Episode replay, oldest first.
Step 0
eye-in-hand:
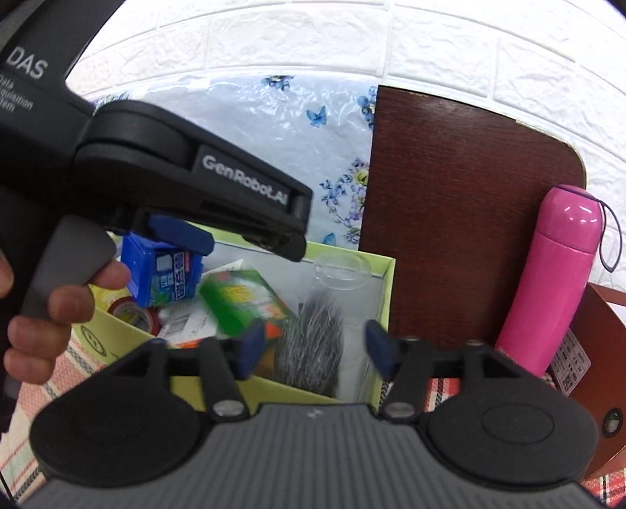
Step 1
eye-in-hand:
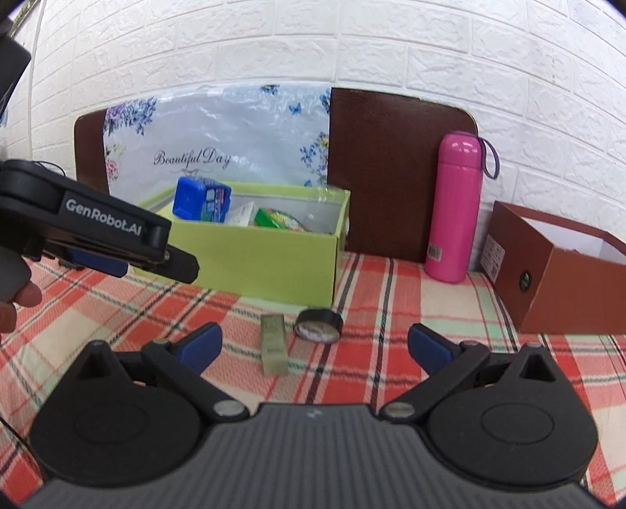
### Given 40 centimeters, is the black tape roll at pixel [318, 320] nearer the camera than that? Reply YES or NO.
YES

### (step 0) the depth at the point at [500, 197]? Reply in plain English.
That's 21.0 centimeters.

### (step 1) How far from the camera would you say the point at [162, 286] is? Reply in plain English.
Maybe 33.0 centimeters.

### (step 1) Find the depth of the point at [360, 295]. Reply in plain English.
I'd say 33.5 centimeters.

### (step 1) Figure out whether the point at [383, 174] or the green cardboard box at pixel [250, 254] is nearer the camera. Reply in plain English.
The green cardboard box at pixel [250, 254] is in front.

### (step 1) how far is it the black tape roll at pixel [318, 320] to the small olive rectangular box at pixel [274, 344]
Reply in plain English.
~4.8 centimeters

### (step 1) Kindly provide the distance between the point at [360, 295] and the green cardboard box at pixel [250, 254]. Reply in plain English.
13.5 centimeters

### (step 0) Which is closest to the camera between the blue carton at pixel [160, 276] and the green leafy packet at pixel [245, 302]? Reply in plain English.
The nearer one is the green leafy packet.

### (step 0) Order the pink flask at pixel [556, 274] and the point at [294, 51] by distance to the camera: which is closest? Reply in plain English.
The pink flask at pixel [556, 274] is nearer the lens.

